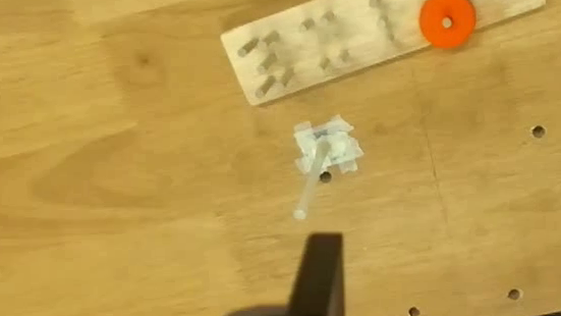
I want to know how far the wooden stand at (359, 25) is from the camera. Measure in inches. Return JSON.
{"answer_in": 19.9}
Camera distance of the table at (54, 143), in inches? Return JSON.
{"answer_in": 22.8}
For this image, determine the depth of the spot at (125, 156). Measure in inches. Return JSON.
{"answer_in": 22.6}
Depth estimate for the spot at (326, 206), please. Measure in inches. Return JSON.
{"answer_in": 22.2}
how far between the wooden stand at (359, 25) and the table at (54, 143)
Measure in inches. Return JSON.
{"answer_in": 9.5}
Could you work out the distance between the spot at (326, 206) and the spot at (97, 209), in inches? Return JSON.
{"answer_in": 6.8}
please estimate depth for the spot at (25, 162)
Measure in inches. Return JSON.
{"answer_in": 23.2}
